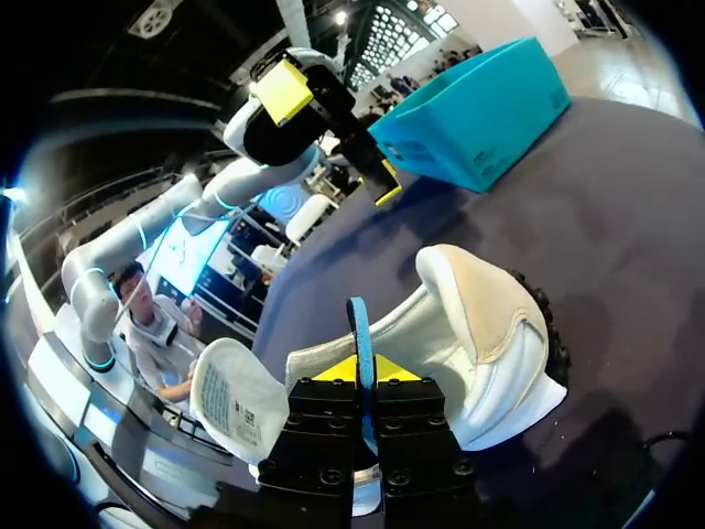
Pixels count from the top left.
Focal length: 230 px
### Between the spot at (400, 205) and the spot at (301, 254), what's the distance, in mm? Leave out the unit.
483

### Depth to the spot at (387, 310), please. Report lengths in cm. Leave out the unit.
28

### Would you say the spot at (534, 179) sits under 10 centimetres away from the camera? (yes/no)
no

